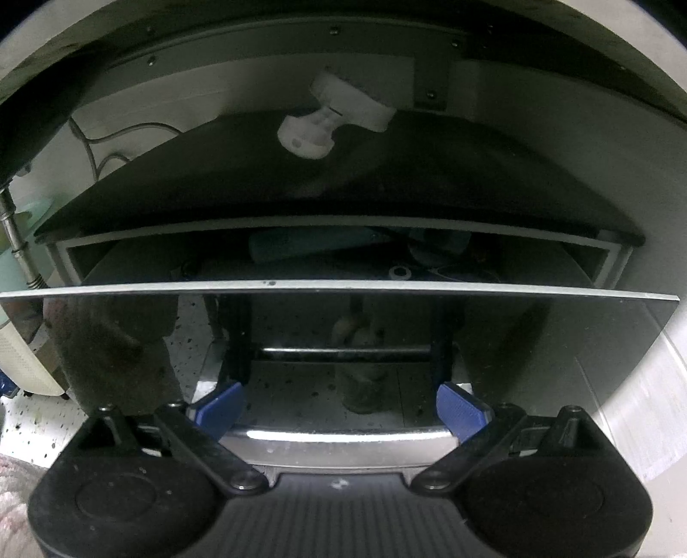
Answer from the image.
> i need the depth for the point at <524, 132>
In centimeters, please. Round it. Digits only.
32
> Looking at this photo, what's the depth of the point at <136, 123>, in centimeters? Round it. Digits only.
45
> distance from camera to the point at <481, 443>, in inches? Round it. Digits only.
3
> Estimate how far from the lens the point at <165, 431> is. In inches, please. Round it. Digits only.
3
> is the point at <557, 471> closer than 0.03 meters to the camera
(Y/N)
N
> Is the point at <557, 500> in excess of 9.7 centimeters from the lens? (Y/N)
N
